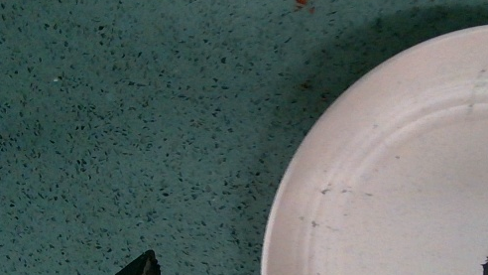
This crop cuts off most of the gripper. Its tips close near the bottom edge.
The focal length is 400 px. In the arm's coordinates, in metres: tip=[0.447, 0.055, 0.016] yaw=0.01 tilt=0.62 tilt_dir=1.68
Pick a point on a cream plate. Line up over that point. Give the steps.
Cream plate: at (458, 154)
Going straight down, the gripper lands at: (311, 242)
Error right in the picture ≈ 0.075 m
Error up in the picture ≈ 0.047 m
Picture right, in the arm's axes = (cos(yaw), sin(yaw)) = (cos(0.01), sin(0.01)) = (1.000, 0.010)
Picture up, in the arm's axes = (-sin(yaw), cos(yaw)) = (-0.010, 1.000)
Move = error right × picture right + error up × picture up = 0.075 × (1.000, 0.010) + 0.047 × (-0.010, 1.000) = (0.075, 0.048) m
Target = tip + move = (0.447, 0.055) + (0.075, 0.048) = (0.522, 0.103) m
Length of the move = √(0.075² + 0.048²) = 0.089 m
Already lined up (within 0.02 m)? 0.089 ≥ 0.02, so no
